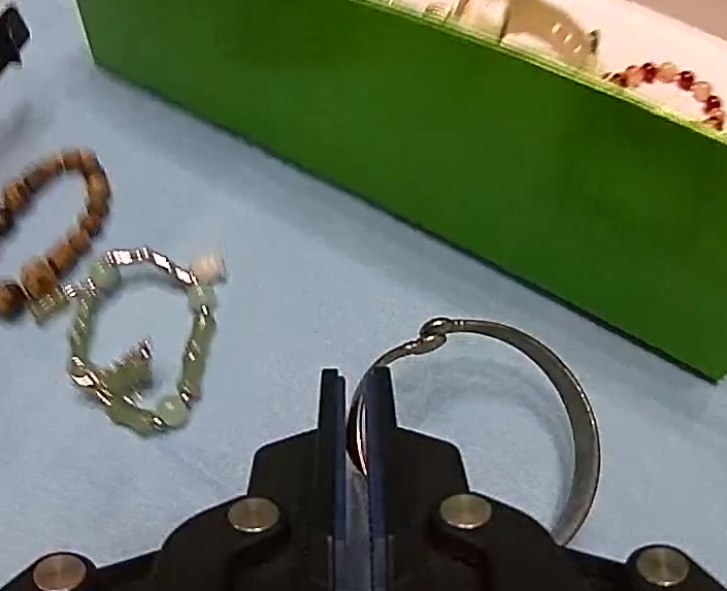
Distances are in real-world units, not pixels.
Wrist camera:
* **measured distance point column 519, row 273 to point column 244, row 567:** 5.0 inches
* **greater camera distance (point column 505, row 51, point column 244, row 567):** point column 505, row 51
* **point column 225, row 96 → point column 144, row 35 length:** 1.7 inches
* **point column 225, row 96/point column 526, row 466 farther from lens:** point column 225, row 96
* **front-most of point column 519, row 273, point column 144, row 35:** point column 519, row 273
* **point column 597, row 428 camera depth:** 6.2 inches
